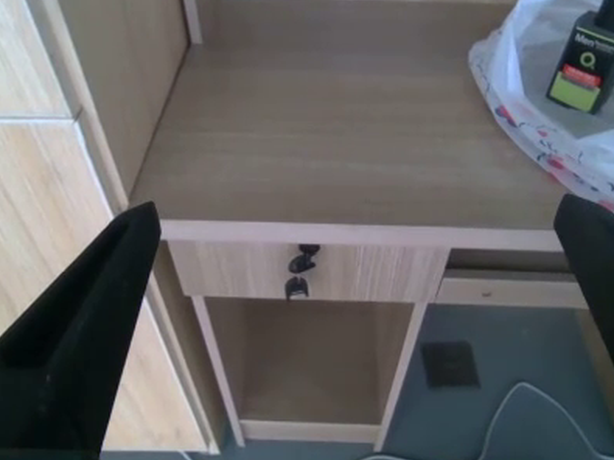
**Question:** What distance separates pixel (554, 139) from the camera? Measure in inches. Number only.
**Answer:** 19.2

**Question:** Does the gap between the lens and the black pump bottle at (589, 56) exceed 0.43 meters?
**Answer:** yes

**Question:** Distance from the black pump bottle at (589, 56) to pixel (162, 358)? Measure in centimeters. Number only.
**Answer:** 62.3

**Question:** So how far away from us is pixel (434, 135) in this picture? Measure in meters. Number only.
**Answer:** 0.560

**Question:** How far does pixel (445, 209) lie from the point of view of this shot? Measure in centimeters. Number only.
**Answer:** 48.8

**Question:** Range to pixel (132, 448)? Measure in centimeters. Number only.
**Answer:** 91.7

